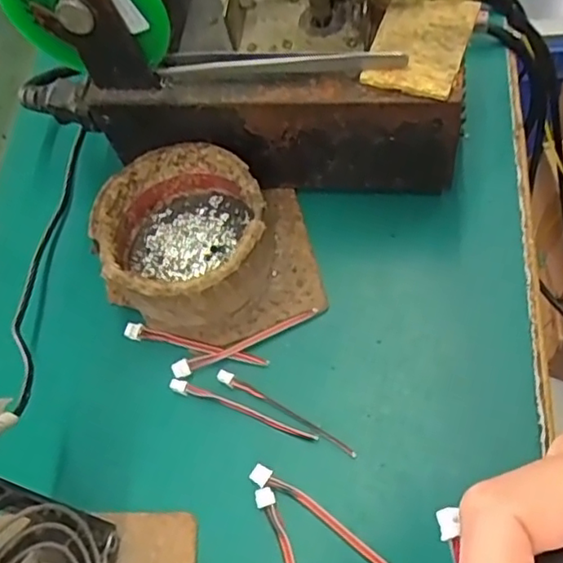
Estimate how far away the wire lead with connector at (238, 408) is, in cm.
29.2
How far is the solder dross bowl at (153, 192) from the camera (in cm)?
31.2
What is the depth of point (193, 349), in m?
0.308
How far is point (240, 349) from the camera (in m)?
0.303
